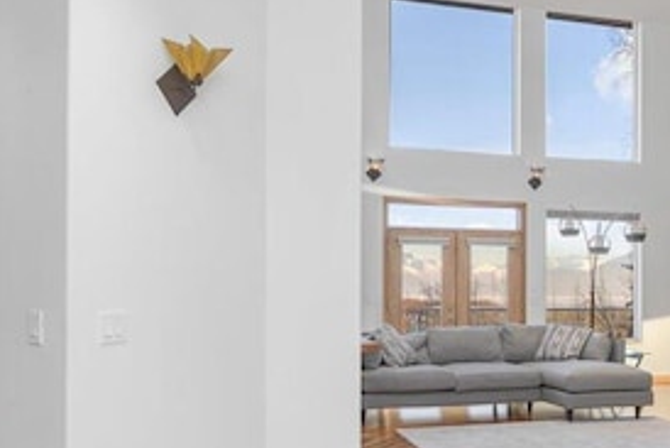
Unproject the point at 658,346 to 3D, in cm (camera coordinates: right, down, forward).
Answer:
(438, 165, 1020)

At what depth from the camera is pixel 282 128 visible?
11.6ft

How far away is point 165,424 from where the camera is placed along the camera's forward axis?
301 centimetres

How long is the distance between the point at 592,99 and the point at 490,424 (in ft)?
18.5

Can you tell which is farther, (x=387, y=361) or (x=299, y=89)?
(x=387, y=361)

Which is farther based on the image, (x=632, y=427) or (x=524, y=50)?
(x=524, y=50)

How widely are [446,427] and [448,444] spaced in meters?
0.80

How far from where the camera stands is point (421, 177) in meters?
9.98

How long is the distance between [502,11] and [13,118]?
29.1 feet

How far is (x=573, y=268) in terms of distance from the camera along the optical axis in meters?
10.5

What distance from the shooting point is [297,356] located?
349 centimetres

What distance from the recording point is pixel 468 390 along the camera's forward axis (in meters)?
7.22

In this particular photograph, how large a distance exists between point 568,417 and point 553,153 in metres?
4.40

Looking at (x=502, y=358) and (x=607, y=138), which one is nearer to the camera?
(x=502, y=358)

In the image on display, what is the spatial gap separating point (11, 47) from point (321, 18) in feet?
4.17

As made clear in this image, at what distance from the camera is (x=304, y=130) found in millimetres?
3560

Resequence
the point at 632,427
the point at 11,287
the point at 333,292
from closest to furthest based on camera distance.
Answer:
the point at 11,287, the point at 333,292, the point at 632,427

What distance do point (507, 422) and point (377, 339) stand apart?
1.45 m

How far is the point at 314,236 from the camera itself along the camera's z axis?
3.54 m

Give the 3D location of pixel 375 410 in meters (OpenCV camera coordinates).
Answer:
(0.40, 1.77, 7.46)

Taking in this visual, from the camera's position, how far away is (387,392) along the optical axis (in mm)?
7099

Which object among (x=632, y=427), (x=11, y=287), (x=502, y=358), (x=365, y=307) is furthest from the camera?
(x=365, y=307)

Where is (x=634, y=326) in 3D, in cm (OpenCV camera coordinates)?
(409, 140, 1036)
